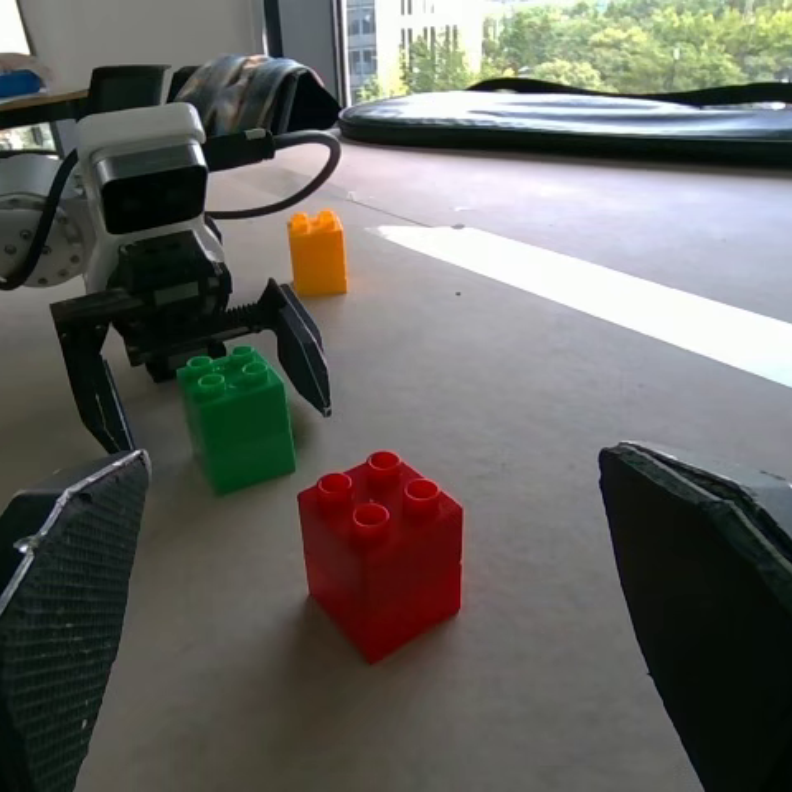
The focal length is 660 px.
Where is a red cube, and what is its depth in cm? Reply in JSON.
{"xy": [380, 527], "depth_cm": 15.2}
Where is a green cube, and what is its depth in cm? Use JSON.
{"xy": [233, 395], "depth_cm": 22.1}
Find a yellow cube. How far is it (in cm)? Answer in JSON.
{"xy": [317, 238], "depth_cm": 36.2}
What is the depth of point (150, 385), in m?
0.30
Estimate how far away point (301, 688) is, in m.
0.16
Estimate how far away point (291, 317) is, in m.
0.28
